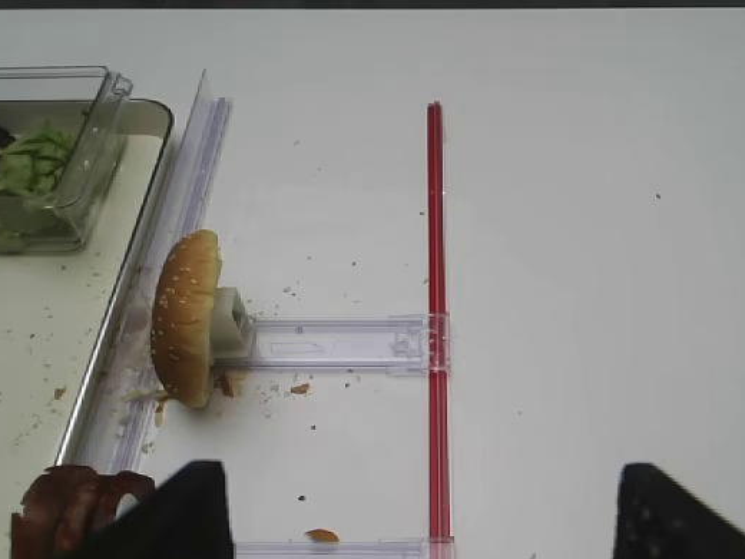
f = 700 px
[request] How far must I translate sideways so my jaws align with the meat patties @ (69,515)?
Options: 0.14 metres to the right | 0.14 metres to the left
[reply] 0.14 metres to the left
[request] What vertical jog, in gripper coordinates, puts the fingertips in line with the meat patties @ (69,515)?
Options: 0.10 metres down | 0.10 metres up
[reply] 0.10 metres down
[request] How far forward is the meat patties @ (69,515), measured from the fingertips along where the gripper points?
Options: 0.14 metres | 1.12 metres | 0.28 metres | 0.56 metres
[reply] 0.14 metres
